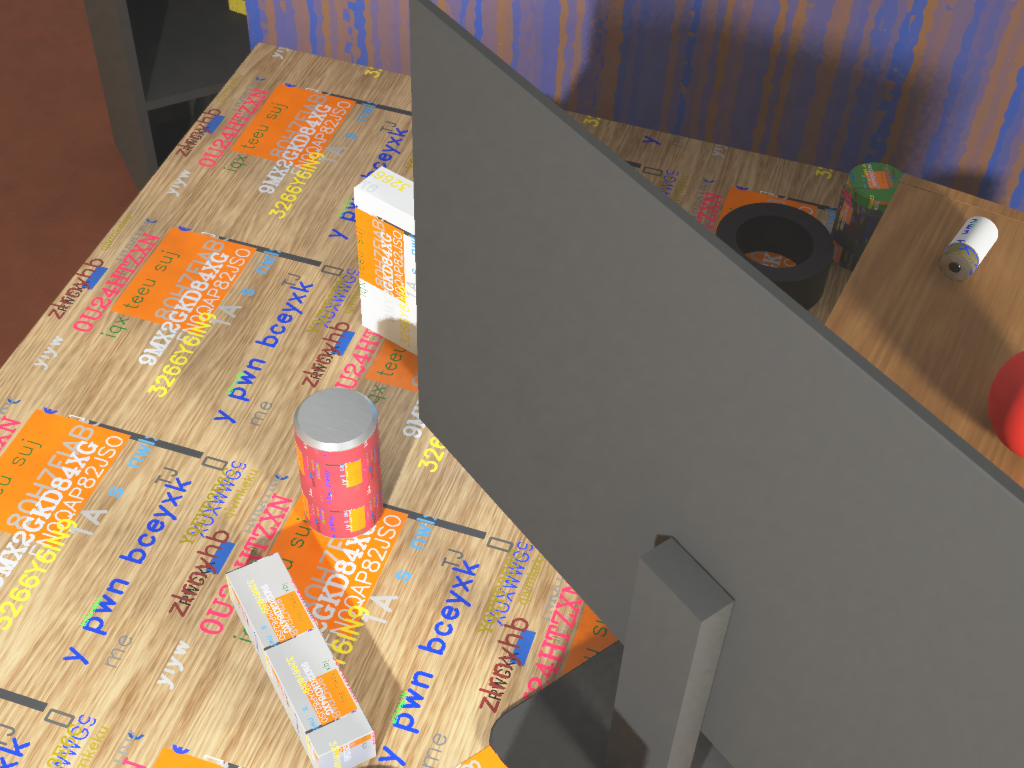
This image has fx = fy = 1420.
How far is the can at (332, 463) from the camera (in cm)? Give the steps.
Actual size ~ 6.3 cm
Opposite edges: (299, 467), (379, 459)
Apparent size = sqrt((379 - 299)**2 + (467 - 459)**2) = 80 px
Distance = focal length * actual size / apparent size = 1420 * 6.3 / 80 = 111.8 cm
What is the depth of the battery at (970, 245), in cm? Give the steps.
Actual size ~ 5.5 cm
Opposite edges: (947, 277), (989, 220)
Apparent size = sqrt((989 - 947)**2 + (277 - 220)**2) = 71 px
Distance = focal length * actual size / apparent size = 1420 * 5.5 / 71 = 110.0 cm
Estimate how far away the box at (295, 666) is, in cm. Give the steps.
Actual size ~ 4.8 cm
Opposite edges: (271, 679), (330, 650)
Apparent size = sqrt((330 - 271)**2 + (679 - 650)**2) = 66 px
Distance = focal length * actual size / apparent size = 1420 * 4.8 / 66 = 103.3 cm
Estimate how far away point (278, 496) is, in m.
1.204
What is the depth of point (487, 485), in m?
1.045
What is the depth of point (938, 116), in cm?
144.2
